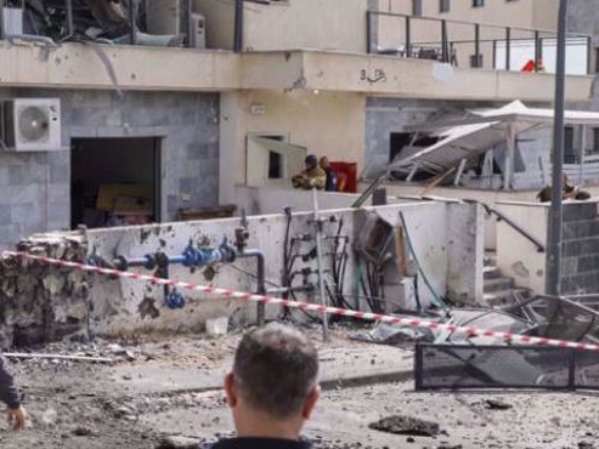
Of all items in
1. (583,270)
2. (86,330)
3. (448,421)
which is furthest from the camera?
(583,270)

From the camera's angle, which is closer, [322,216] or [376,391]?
[376,391]

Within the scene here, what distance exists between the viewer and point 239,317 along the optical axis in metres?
14.5

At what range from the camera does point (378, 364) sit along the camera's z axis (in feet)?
42.9

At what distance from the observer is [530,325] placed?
539 inches

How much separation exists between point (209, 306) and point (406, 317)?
9.10ft

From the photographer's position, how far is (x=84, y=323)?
12808 millimetres

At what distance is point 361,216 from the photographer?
53.3 ft

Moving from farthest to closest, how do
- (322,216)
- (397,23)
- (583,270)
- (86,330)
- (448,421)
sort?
(397,23) > (583,270) > (322,216) > (86,330) > (448,421)

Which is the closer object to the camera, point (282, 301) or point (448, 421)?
point (448, 421)

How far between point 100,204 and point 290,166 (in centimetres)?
324

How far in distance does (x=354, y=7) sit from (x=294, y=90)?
3572 millimetres

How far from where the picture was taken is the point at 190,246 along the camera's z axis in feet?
46.0

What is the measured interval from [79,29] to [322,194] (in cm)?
430

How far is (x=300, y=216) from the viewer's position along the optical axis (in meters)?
15.3

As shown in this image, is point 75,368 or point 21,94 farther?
point 21,94

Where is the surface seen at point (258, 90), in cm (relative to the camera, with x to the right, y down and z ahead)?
(-66, -213, 2072)

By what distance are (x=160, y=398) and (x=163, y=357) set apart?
6.00 ft

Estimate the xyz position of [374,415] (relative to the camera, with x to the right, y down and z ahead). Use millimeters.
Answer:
(622, 1589, 10906)

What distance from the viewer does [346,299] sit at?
52.3 feet

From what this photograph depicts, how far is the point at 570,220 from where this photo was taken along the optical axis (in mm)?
18084

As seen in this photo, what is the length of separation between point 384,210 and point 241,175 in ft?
15.8

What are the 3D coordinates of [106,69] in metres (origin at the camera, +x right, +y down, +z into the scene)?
(-2.66, -2.14, 17.90)
